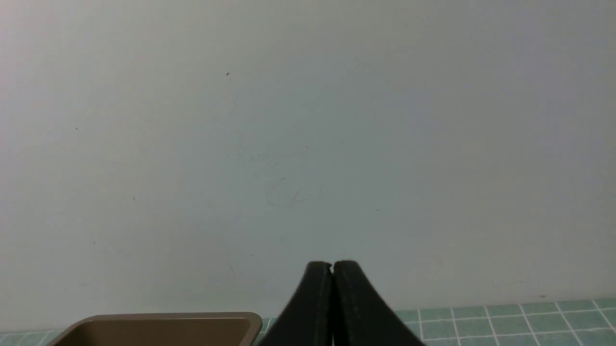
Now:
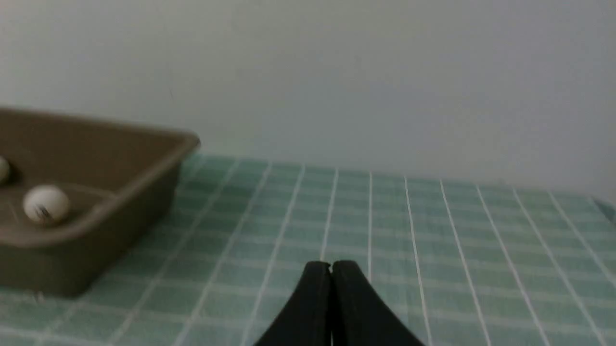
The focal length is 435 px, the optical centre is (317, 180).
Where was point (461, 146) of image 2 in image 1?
[492, 273]
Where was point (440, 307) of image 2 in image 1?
out of view
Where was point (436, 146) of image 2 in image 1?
[469, 278]
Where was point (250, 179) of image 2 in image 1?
hidden
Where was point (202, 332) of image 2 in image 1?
out of view
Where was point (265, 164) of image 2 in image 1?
hidden
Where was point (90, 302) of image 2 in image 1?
out of view
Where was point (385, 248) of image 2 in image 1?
out of view
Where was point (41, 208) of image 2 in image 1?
out of view
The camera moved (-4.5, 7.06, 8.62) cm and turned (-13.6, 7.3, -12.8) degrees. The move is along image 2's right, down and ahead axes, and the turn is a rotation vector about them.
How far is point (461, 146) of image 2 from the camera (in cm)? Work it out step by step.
Same point in image 1: (492, 273)
Lens distortion: small
With the camera's turn undone = (492, 273) rotated by (13.6, -7.3, 12.8) degrees = (415, 195)
Parallax in y = 195 - 146 = 49 px
Pixels from centre = 195 - 180 = 15 px
Depth = (focal length * move down - pixels from centre * move ahead) / parallax = (435 * 7.06 - 15 * 8.62) / 49 = (3071.1 - 129.3) / 49 = 2941.8 / 49 = 60.0 cm
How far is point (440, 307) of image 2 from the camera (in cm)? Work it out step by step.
Same point in image 1: out of view, so can't triangulate
Estimated depth: about 42.9 cm
